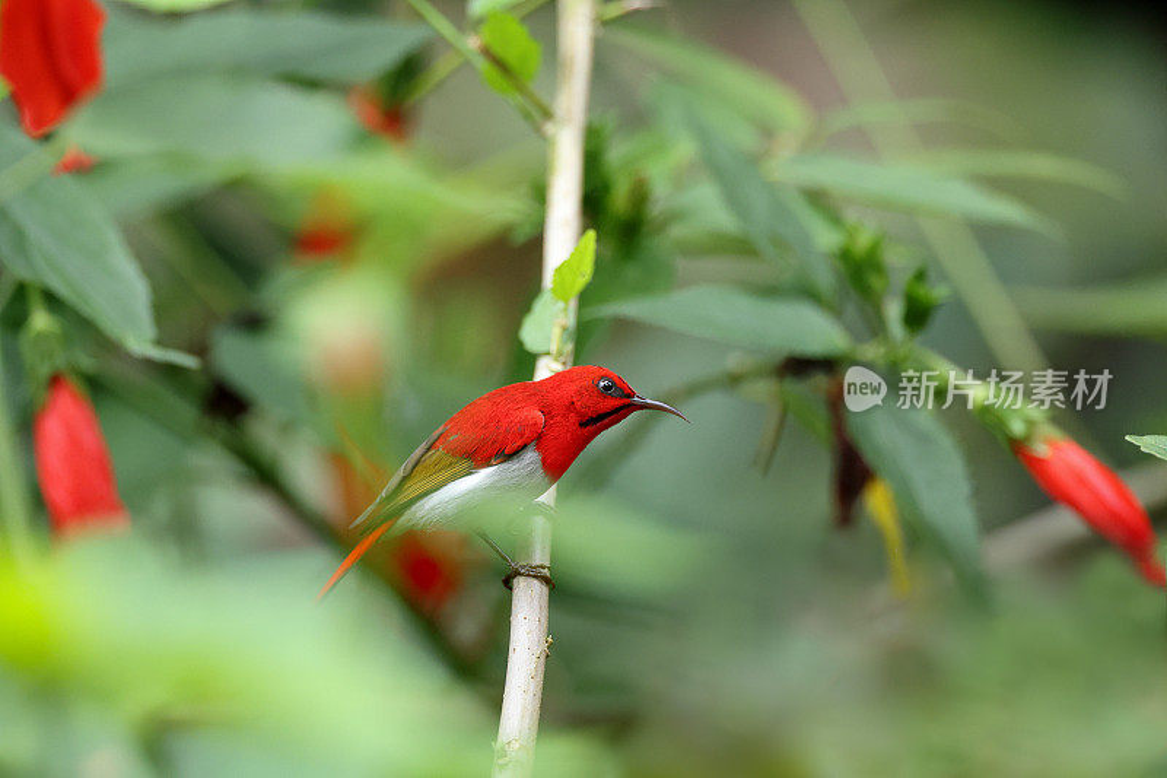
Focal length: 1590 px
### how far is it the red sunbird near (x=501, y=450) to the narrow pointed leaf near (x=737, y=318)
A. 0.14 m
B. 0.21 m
A. 0.14 m

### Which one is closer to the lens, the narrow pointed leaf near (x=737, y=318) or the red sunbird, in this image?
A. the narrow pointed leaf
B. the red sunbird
B. the red sunbird

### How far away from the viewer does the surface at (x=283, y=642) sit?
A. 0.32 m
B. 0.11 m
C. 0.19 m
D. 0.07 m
A. 0.32 m

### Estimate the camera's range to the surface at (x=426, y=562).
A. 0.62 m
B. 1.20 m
A. 0.62 m

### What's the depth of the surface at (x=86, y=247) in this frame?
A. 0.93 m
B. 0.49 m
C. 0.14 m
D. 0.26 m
B. 0.49 m

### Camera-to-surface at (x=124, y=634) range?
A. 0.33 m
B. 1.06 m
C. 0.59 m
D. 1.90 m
A. 0.33 m

